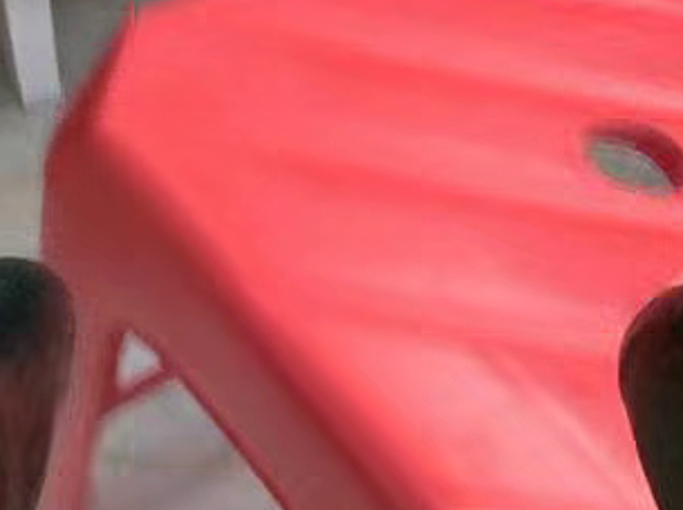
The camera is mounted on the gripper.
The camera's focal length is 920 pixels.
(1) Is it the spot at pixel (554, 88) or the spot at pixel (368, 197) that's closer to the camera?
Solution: the spot at pixel (368, 197)
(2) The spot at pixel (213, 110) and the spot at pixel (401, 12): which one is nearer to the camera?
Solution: the spot at pixel (213, 110)
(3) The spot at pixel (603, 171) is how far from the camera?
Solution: 30.8 centimetres
